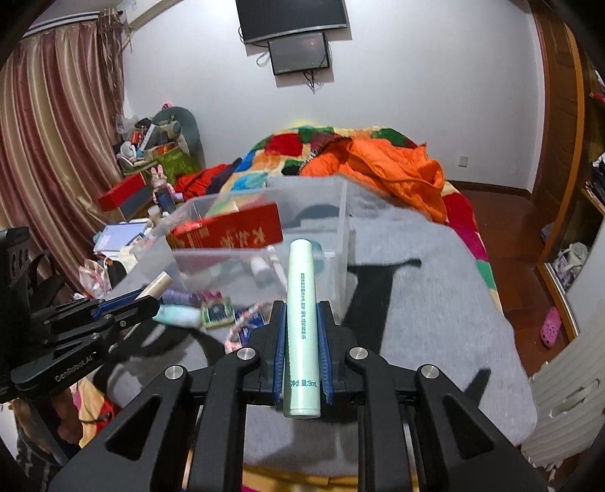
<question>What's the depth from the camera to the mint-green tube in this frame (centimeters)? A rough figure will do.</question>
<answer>10</answer>
